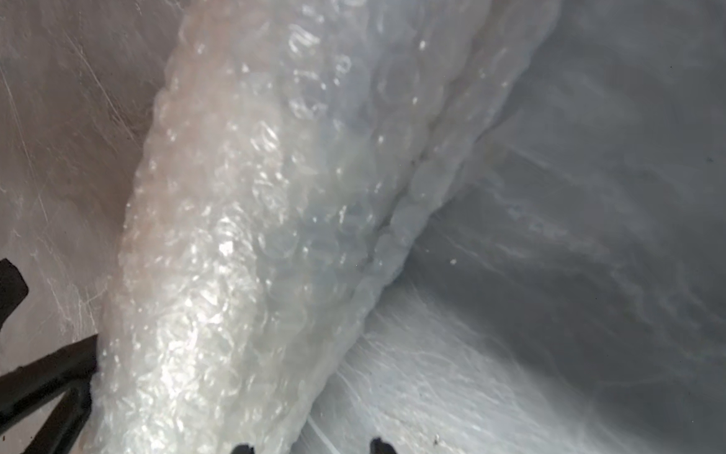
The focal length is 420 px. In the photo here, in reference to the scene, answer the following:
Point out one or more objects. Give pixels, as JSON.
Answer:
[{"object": "roll", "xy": [278, 190]}]

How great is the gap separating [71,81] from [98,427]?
0.628ft

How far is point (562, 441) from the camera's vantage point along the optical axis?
0.117m

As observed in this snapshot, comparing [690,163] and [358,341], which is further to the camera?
[358,341]

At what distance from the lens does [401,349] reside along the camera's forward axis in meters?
0.137

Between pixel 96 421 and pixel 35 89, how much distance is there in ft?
0.735

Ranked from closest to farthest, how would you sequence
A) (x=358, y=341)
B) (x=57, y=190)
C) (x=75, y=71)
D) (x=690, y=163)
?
1. (x=690, y=163)
2. (x=358, y=341)
3. (x=75, y=71)
4. (x=57, y=190)

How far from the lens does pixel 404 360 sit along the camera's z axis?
13.7 centimetres

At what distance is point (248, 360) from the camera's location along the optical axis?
116 mm

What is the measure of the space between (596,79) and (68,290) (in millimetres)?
284

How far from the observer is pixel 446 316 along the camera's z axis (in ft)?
0.426

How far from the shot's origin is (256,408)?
0.402ft

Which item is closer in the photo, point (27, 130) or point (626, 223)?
point (626, 223)

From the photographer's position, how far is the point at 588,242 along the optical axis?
0.112 m

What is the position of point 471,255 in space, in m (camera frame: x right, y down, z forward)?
(0.030, 0.008, 0.125)

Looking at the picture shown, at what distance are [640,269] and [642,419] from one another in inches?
1.34

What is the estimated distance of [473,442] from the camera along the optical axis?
12.8cm

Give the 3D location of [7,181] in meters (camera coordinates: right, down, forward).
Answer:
(-0.260, -0.031, 0.275)
